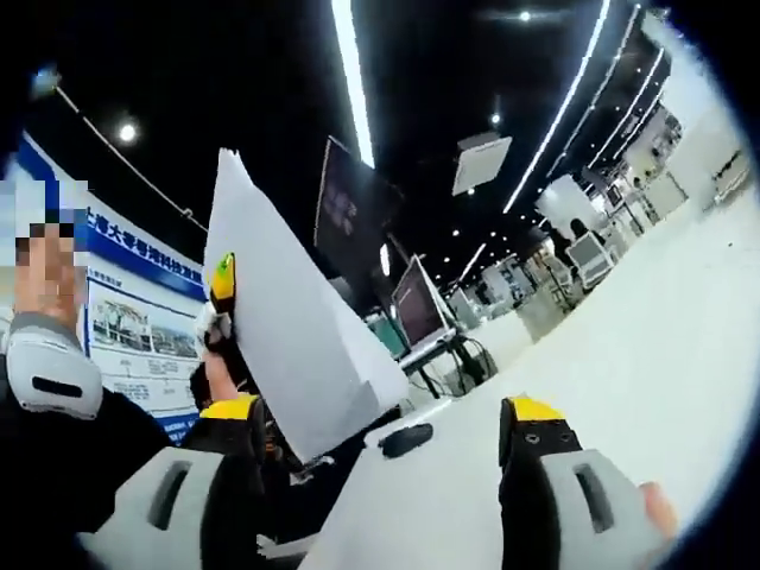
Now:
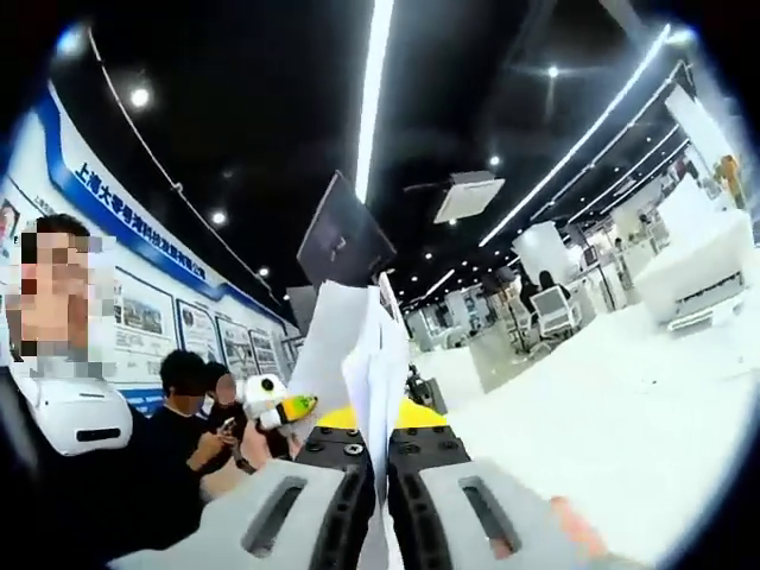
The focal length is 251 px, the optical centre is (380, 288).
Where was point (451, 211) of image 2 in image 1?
[467, 180]
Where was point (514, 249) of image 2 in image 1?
[539, 210]
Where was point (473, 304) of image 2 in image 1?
[510, 275]
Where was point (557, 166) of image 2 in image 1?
[559, 114]
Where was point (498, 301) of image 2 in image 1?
[534, 264]
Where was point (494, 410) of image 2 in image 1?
[558, 348]
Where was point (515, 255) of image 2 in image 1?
[542, 217]
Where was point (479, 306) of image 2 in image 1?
[517, 276]
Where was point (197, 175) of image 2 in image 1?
[202, 196]
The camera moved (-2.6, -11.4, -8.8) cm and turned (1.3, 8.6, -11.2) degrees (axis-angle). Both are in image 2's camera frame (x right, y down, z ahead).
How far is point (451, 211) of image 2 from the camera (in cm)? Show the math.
In image 1: (467, 180)
Lens distortion: too large to triangulate
Depth ≈ 338.2 cm
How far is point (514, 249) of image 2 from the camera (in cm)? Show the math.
In image 1: (539, 210)
Lens distortion: too large to triangulate
Depth ≈ 555.1 cm
